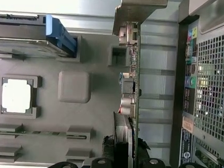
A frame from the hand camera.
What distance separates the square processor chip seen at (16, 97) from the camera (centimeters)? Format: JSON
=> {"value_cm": 31.1}
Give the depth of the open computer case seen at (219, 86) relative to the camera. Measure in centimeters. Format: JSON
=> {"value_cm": 22.2}
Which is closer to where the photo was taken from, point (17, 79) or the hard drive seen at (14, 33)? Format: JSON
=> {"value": "hard drive seen at (14, 33)"}
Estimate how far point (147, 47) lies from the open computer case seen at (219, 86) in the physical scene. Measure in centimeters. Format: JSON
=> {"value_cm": 14.0}
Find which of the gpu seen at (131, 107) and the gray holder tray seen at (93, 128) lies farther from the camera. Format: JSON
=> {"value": "gray holder tray"}
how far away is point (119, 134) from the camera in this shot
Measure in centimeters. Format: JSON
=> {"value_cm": 13.7}
